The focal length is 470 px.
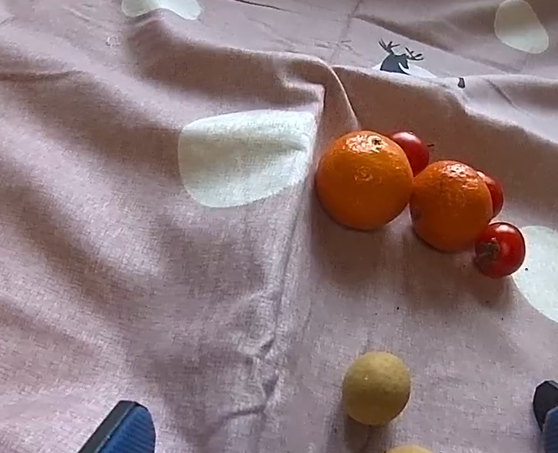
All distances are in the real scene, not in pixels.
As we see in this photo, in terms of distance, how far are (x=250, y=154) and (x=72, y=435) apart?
0.438ft

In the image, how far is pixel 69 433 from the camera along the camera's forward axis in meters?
0.123

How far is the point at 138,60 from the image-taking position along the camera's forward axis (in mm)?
265

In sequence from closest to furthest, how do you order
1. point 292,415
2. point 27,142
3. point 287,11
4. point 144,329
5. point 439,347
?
point 292,415 < point 144,329 < point 439,347 < point 27,142 < point 287,11

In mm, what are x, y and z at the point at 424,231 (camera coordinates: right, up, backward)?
(67, -2, -209)

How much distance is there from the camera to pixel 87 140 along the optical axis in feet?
0.719

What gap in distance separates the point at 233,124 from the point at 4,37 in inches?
7.34

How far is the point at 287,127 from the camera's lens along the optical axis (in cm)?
20.9

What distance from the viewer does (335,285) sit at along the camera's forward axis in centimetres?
19.9

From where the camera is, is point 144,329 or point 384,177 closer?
point 144,329

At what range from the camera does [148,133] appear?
0.212 meters

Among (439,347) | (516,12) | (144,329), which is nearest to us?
(144,329)

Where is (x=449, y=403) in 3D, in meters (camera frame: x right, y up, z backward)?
(0.068, -0.072, -0.171)

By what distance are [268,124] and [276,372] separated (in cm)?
11.5

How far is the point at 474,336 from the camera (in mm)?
194

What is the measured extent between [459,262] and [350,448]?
11.1cm

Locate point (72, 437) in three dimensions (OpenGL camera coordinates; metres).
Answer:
(-0.065, -0.061, -0.122)

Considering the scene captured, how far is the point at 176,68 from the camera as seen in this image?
25.1 cm

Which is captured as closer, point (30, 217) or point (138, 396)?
point (138, 396)

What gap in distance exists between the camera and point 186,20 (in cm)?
30.2

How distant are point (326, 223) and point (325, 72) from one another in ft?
0.273

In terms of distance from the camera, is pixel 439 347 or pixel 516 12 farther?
pixel 516 12

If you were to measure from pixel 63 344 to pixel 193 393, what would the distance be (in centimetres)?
5.8
